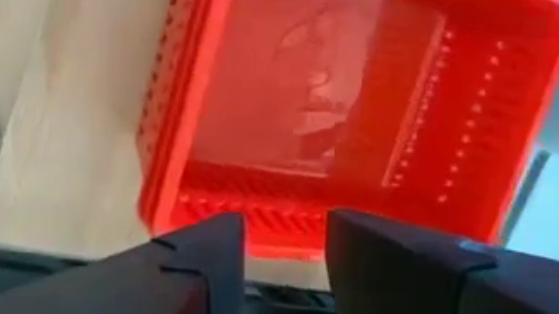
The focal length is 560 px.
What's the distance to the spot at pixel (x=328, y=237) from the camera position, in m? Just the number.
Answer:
0.097
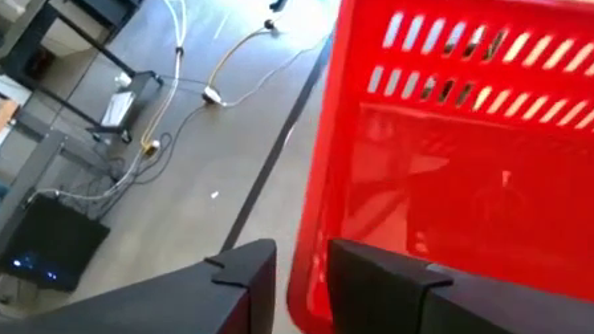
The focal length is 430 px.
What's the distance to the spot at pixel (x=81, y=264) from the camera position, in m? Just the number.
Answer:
2.368
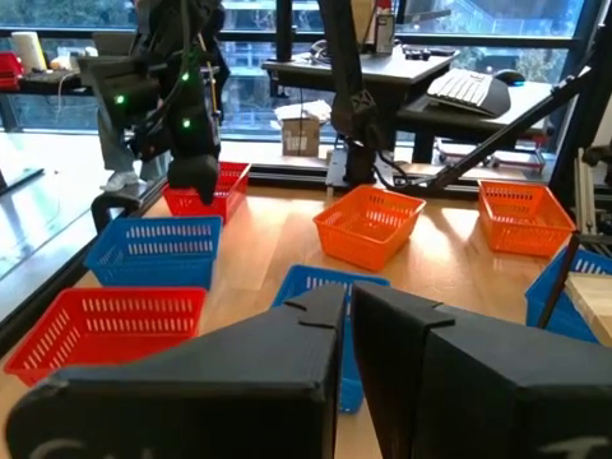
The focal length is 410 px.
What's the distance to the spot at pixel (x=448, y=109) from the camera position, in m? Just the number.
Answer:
1.105
